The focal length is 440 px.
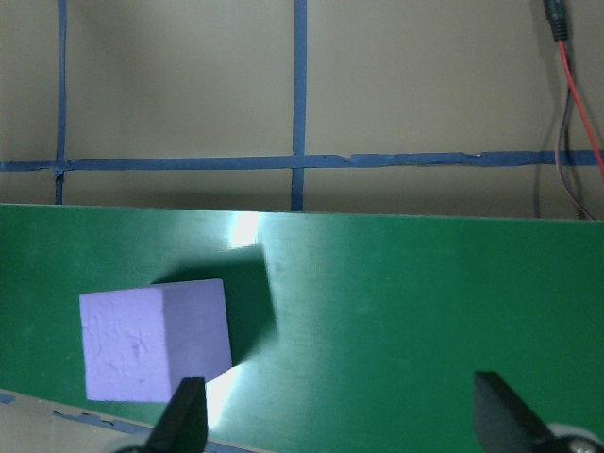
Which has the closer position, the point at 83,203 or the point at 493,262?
the point at 493,262

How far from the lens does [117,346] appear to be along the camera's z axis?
24.3 cm

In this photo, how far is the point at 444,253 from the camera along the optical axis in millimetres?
238

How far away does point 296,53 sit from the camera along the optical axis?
0.337 metres

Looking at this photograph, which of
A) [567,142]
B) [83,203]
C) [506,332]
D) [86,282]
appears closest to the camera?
[506,332]

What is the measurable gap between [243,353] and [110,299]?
3.41 inches

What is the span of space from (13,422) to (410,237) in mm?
456

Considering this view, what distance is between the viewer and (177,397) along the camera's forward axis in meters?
0.129

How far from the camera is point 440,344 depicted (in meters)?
0.239

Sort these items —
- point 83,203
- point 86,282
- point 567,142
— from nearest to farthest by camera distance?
point 567,142, point 86,282, point 83,203

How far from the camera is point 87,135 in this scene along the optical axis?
1.336ft

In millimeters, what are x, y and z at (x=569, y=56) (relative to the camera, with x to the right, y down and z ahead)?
(168, -108, 277)

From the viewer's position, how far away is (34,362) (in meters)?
0.338

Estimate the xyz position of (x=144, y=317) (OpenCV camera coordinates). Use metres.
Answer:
(-0.087, 0.050, 0.237)

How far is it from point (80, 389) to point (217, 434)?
0.117 meters

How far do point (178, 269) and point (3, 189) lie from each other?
0.914 feet

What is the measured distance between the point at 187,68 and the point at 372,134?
17.1 centimetres

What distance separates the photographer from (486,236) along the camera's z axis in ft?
0.758

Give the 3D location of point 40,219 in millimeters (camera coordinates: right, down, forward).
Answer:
(-206, -5, 337)

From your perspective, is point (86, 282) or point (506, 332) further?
point (86, 282)

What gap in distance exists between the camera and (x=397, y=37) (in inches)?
12.27

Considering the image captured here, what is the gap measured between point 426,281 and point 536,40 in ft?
0.584
